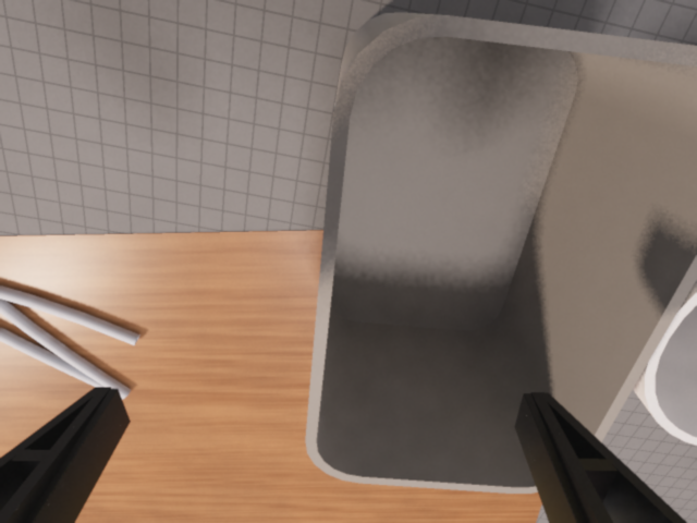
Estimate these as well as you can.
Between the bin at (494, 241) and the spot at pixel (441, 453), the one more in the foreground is the spot at pixel (441, 453).
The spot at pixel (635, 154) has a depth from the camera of 134 mm.
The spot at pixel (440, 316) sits 225 mm from the camera.
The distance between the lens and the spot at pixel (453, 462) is 160 mm.
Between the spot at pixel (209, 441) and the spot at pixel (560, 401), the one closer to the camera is the spot at pixel (560, 401).
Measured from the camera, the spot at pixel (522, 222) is 199 mm away.
